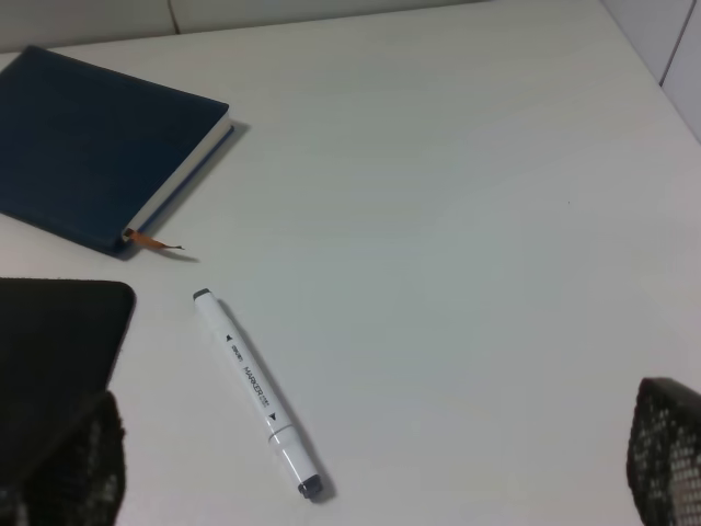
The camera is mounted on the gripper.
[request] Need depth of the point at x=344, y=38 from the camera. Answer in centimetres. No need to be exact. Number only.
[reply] 64
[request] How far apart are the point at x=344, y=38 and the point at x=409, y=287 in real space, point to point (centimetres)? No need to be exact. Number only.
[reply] 30
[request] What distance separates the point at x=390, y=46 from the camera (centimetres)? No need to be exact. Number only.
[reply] 63
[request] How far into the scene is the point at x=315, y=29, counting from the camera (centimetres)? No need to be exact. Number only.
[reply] 65
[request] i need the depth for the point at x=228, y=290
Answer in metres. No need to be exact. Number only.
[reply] 0.45
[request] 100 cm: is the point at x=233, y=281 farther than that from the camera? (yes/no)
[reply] no
